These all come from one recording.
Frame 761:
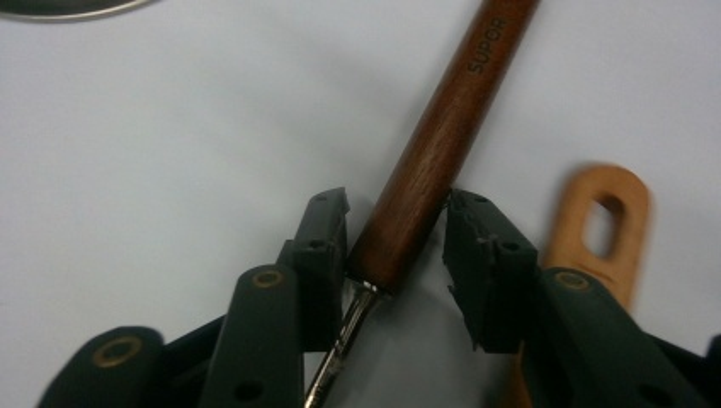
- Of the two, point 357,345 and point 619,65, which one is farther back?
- Point 619,65
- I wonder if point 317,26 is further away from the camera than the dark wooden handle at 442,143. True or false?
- True
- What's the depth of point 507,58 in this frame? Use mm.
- 119mm
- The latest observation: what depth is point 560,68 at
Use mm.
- 128mm
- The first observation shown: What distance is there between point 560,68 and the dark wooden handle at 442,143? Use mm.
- 61mm
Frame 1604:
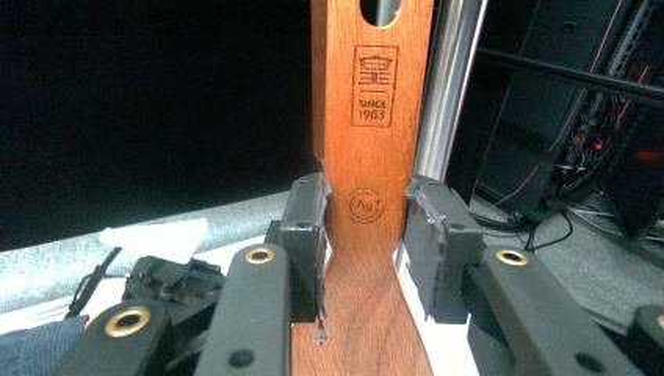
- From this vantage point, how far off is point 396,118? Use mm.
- 89mm
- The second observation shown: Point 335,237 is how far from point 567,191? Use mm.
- 1916mm
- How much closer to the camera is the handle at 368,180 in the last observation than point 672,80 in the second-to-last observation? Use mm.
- 33mm
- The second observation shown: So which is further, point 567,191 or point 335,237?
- Point 567,191
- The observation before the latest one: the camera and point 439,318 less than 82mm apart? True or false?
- False
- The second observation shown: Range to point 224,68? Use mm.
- 1145mm
